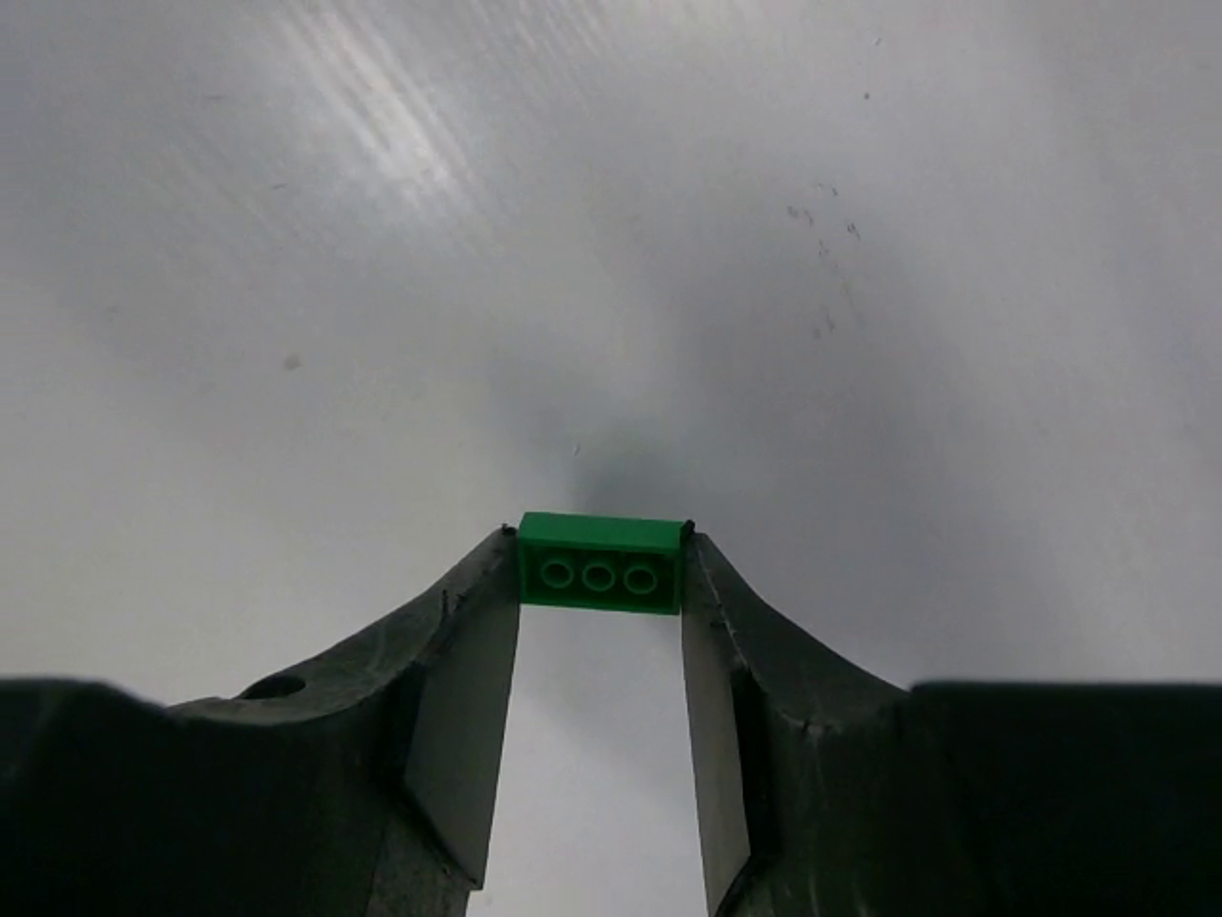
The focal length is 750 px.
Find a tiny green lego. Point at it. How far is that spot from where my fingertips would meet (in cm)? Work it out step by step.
Where the fingertips would meet: pixel (599, 548), depth ≈ 14.9 cm
Tiny green lego: pixel (583, 562), depth ≈ 14.3 cm
Ahead = object depth - fingertip depth = 14.3 - 14.9 = -0.6 cm
Right of the fingertips ≈ -0.3 cm
Down from the fingertips ≈ 0.2 cm
Total distance = √(ahead² + right² + down²) = √((-0.6)² + (-0.3)² + 0.2²) = 0.7 cm
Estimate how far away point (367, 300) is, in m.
0.156
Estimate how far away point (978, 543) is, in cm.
16.7
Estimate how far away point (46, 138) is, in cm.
14.8
